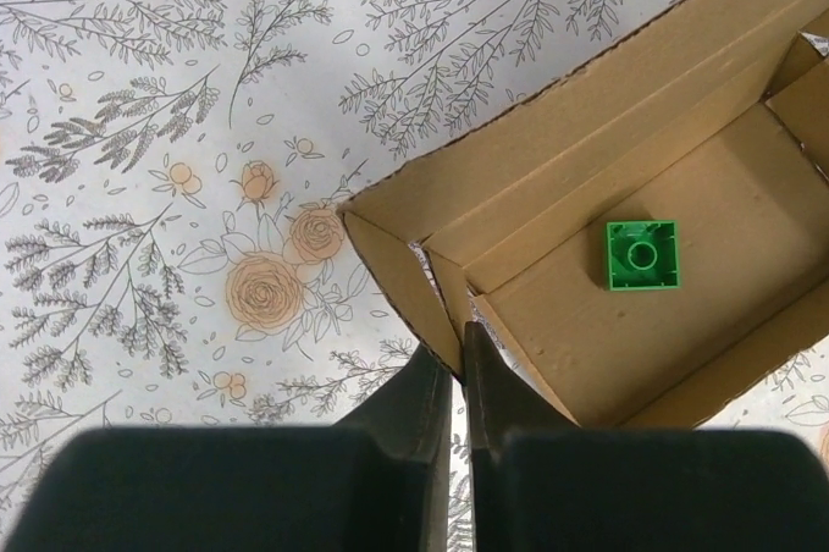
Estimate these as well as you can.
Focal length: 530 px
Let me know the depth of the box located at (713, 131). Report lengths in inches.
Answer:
10.1 inches.
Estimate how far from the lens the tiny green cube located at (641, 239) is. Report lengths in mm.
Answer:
255 millimeters.
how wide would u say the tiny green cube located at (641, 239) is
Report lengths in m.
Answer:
0.033 meters.
